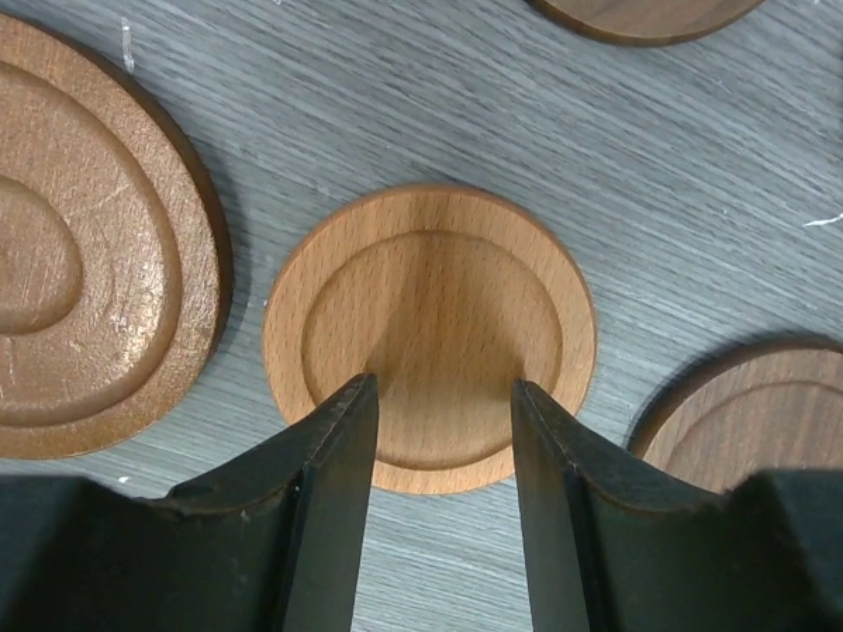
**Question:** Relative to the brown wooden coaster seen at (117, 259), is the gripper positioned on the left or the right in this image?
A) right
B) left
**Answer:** A

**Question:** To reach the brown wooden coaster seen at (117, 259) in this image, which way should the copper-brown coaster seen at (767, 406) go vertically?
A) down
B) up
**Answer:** B

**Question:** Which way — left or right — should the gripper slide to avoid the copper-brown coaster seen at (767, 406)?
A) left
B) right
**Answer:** A

